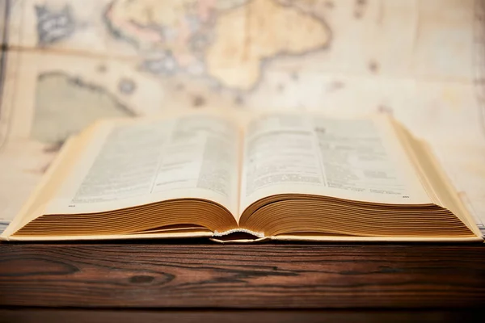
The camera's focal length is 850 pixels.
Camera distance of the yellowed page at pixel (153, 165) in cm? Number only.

72.7

